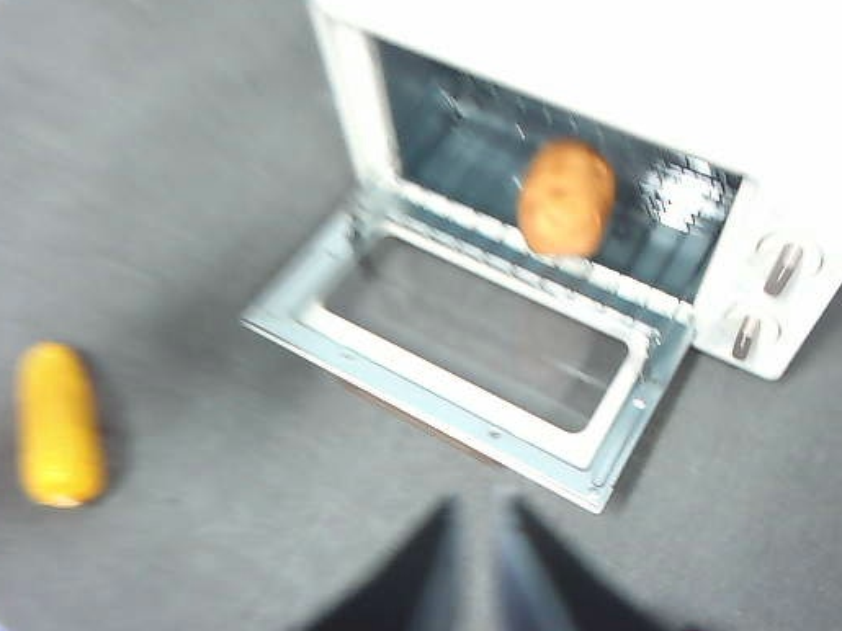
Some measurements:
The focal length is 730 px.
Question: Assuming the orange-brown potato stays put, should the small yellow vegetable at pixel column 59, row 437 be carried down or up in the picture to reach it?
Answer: Up

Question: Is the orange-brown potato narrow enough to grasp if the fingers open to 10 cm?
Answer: Yes

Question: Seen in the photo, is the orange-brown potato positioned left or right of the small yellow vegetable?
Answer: Right

